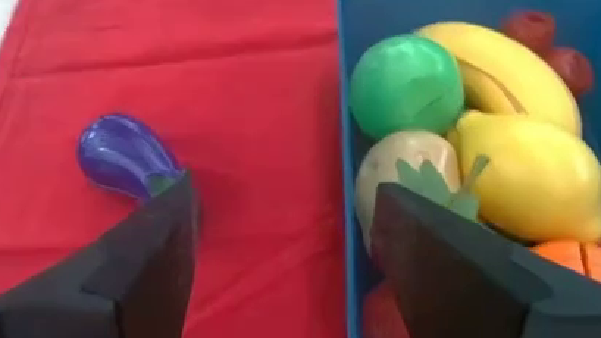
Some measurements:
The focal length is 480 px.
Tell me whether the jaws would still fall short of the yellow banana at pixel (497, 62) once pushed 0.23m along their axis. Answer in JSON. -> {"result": false}
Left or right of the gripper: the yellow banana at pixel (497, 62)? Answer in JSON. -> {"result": "right"}
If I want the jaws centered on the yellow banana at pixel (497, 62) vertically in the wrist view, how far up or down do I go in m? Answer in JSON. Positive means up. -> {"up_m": 0.012}
